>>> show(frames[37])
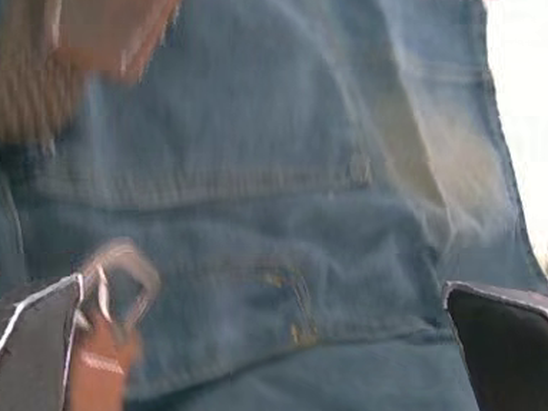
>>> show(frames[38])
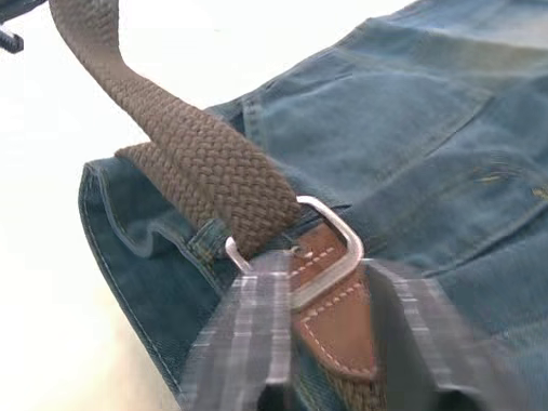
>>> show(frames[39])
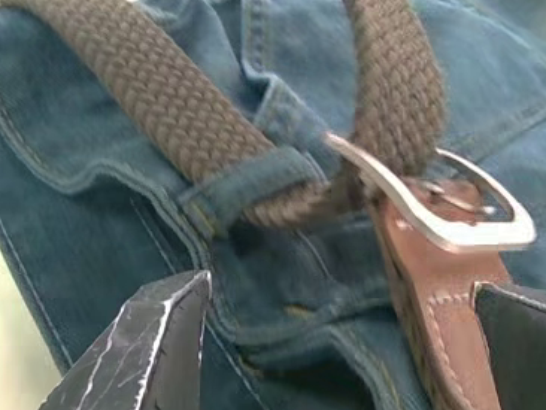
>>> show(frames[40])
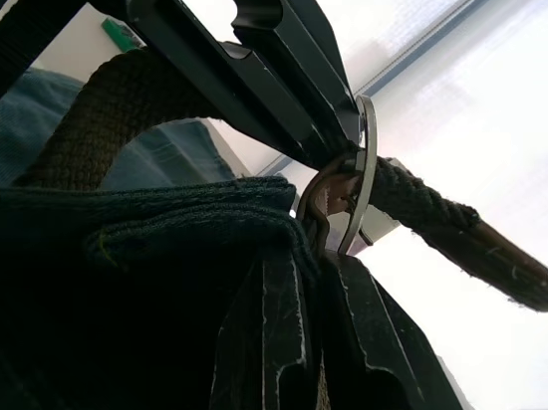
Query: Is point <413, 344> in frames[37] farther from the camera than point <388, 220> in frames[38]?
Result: yes
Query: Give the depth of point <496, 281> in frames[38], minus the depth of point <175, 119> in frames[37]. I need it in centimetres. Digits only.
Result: -5.0
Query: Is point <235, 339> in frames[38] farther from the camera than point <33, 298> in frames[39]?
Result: no
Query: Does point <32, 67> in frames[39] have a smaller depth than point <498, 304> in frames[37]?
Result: no
